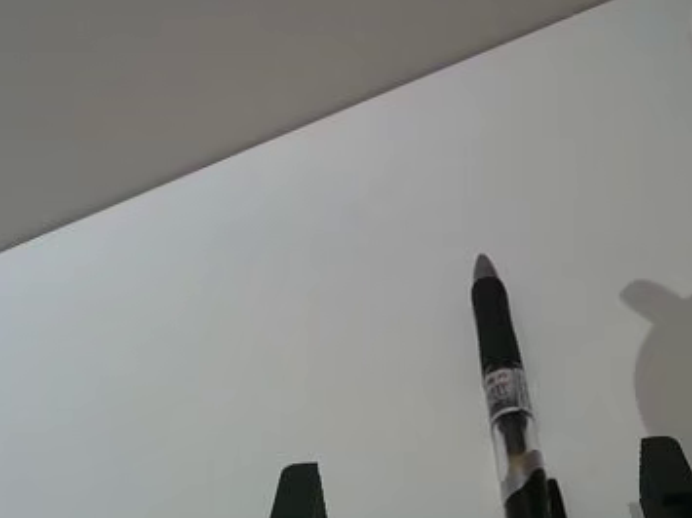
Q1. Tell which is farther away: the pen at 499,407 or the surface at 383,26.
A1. the surface at 383,26

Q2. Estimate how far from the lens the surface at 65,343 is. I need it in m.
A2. 0.294 metres

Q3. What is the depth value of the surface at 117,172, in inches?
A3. 14.0 inches

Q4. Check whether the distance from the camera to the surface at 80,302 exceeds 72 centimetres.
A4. no

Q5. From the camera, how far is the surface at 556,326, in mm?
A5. 254 millimetres

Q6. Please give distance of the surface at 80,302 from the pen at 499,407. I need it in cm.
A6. 17.3 centimetres

